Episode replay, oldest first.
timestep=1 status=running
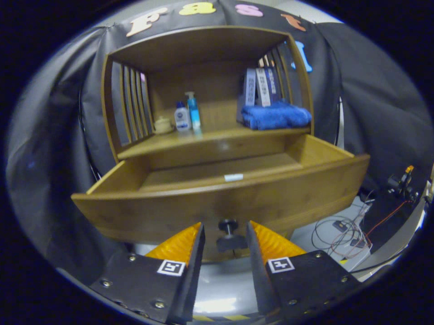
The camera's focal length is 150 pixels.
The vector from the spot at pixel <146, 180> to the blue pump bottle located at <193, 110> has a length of 14.2 inches.
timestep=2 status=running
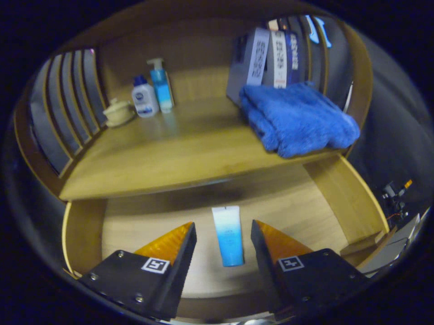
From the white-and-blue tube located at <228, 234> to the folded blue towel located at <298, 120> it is 8.3 inches.
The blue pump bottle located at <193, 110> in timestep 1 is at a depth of 22.7 inches.
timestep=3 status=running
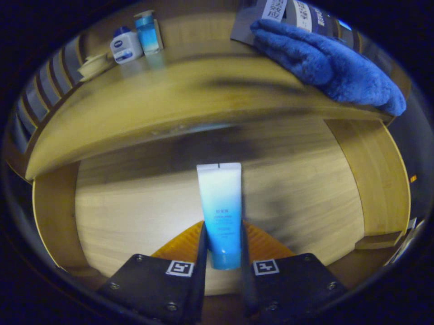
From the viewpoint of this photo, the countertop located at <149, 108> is 3.0 inches away.
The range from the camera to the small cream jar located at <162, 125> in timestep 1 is 22.2 inches.
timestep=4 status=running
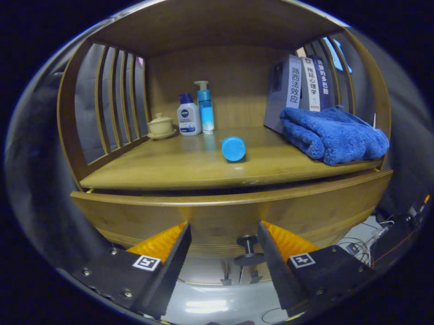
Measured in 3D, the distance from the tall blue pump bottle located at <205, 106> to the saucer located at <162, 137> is 6.2 inches.
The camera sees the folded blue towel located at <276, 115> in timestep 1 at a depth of 12.7 inches.
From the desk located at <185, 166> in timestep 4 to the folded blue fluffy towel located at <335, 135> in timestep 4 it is 7.9 inches.
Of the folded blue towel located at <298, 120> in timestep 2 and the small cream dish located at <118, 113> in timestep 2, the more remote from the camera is the small cream dish.
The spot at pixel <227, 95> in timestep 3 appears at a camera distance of 3.0 inches.
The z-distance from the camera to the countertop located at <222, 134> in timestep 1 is 14.1 inches.
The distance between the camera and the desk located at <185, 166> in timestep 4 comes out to 7.7 inches.
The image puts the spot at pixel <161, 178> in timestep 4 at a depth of 6.7 inches.
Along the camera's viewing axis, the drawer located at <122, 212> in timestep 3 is 6.5 inches out.
